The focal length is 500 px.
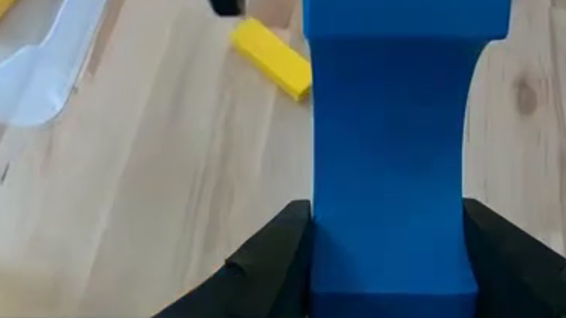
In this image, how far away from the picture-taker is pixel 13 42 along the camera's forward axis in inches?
15.38

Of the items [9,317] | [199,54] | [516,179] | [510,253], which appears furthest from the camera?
[199,54]

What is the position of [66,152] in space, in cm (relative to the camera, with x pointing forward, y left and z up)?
(35.8, 14.7, 0.5)

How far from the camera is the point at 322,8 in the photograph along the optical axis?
8.1 centimetres

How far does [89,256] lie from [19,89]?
11.3 cm

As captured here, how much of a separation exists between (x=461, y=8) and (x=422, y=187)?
3.4 centimetres

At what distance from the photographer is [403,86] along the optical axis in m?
0.090

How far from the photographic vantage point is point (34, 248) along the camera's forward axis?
0.333 meters

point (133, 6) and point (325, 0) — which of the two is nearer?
point (325, 0)

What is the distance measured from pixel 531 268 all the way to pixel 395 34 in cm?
4.3

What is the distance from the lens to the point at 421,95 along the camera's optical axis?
0.295 ft

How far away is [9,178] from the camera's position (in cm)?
35.1

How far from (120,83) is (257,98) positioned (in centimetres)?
10.2

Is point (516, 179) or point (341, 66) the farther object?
point (516, 179)

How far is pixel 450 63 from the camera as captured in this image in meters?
0.087

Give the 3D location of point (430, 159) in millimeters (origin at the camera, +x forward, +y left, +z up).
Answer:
(92, -28, 0)

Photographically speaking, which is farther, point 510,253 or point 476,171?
point 476,171

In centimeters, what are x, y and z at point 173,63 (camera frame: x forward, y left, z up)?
(38.7, 8.2, 7.3)

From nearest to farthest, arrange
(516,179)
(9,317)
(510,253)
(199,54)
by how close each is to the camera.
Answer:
(510,253), (9,317), (516,179), (199,54)

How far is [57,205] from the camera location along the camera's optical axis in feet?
1.127

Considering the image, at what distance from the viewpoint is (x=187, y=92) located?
1.239 feet

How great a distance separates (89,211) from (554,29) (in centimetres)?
39.7

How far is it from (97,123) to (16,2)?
128mm
